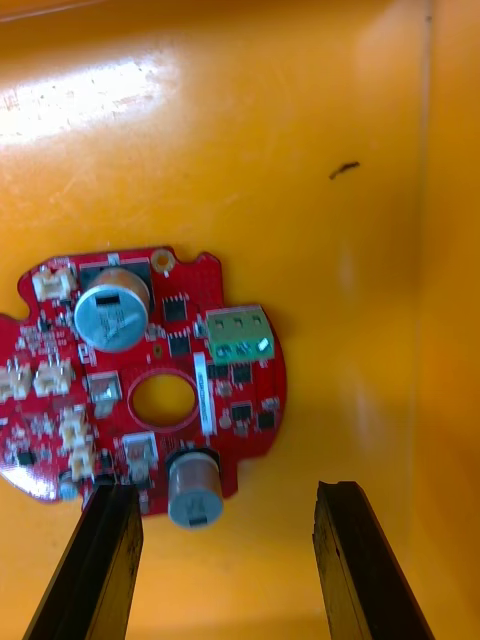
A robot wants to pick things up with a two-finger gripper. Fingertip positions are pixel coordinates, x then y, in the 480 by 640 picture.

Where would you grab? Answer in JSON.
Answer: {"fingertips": [[185, 343], [286, 331]]}

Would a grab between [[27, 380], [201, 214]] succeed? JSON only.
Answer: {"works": true}

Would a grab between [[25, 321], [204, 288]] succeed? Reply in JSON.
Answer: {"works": true}

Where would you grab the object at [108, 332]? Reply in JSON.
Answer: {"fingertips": [[36, 276], [189, 326]]}

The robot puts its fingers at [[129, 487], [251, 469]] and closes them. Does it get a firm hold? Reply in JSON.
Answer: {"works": true}

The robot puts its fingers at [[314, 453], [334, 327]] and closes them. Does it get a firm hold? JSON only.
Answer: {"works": false, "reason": "misses"}

